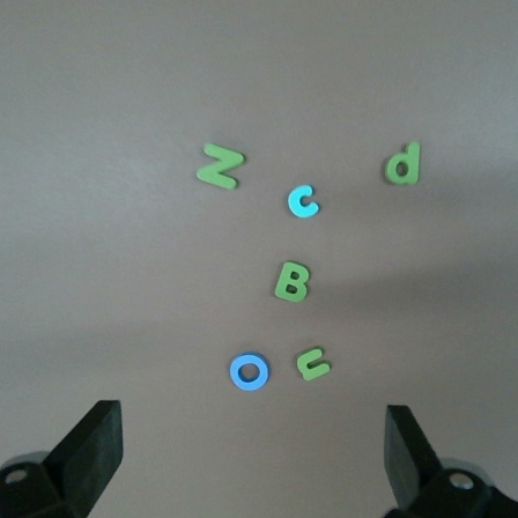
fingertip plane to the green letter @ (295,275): 215 millimetres.
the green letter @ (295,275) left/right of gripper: Right.
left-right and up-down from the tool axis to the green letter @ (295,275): Right 21 millimetres and up 28 millimetres.
